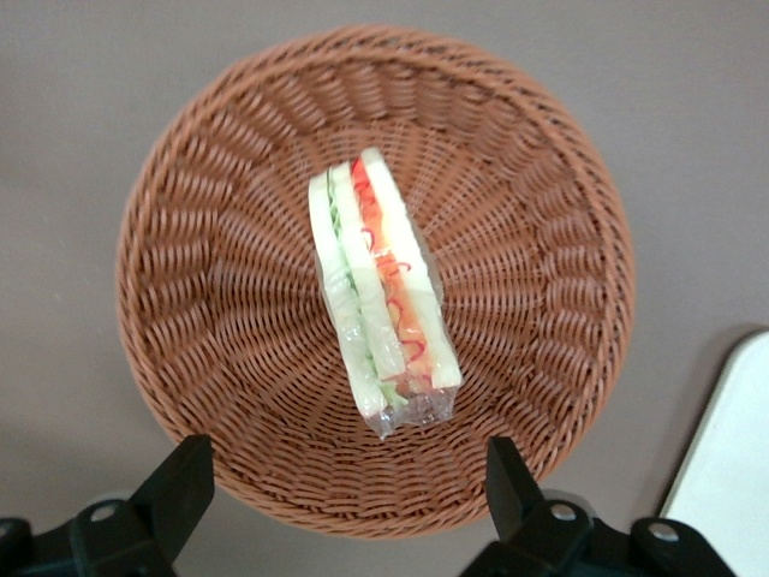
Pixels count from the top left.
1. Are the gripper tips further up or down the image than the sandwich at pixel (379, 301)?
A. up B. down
B
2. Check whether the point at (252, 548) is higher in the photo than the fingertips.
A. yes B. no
B
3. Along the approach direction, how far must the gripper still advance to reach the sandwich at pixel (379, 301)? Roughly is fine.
2 inches.
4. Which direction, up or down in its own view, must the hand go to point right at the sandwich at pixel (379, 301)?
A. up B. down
A
